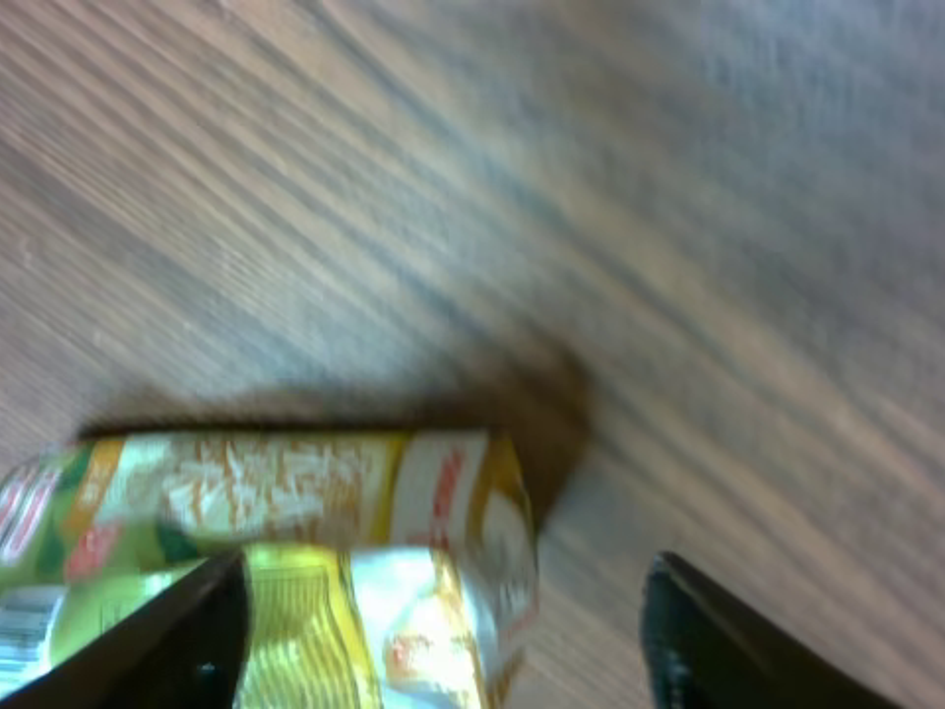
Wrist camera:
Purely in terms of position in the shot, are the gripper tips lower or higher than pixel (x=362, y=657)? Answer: Higher
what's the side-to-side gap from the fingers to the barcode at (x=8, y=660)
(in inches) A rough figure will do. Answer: Left: 3 in
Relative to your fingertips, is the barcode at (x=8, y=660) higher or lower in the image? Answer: Lower
